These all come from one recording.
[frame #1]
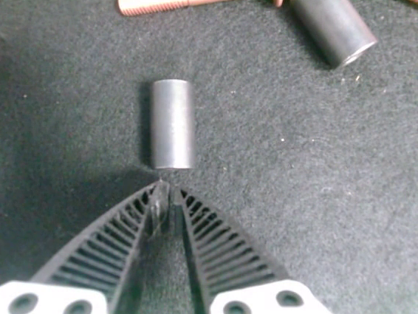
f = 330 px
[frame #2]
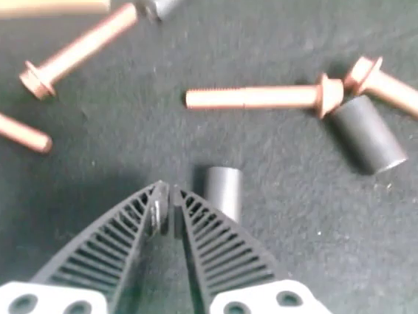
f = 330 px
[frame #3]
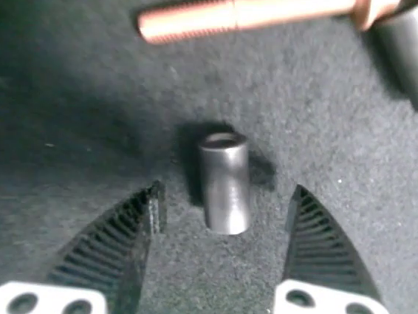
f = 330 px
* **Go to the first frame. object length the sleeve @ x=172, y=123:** 0.036 m
